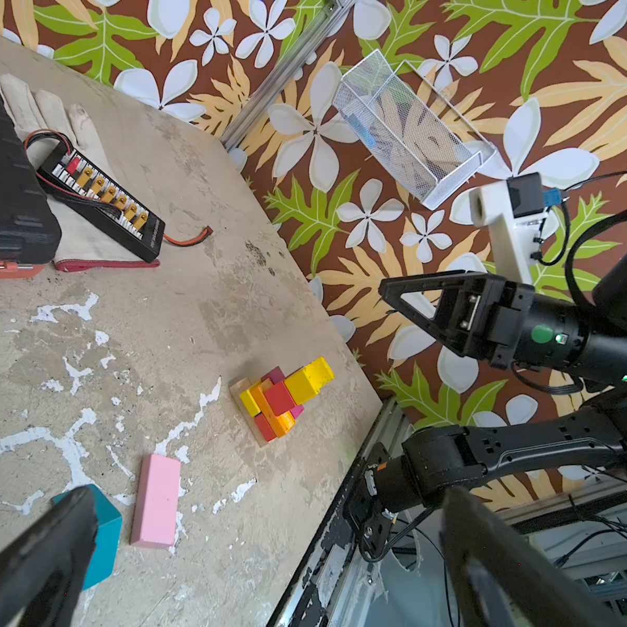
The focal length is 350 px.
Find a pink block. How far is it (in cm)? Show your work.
Pixel: (153, 532)
Edge pixels: (137, 499), (176, 504)
Size in pixels = √((176 − 137)² + (504 − 499)²) = 39 px
True size ≈ 3.1 cm
Distance = focal length × true size / size in pixels = 350 × 3.1 / 39 = 27.8 cm
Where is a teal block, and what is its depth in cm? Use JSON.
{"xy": [108, 517], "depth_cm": 23.4}
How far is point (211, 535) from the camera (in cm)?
30.9
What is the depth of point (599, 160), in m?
0.586
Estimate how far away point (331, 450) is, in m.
0.514
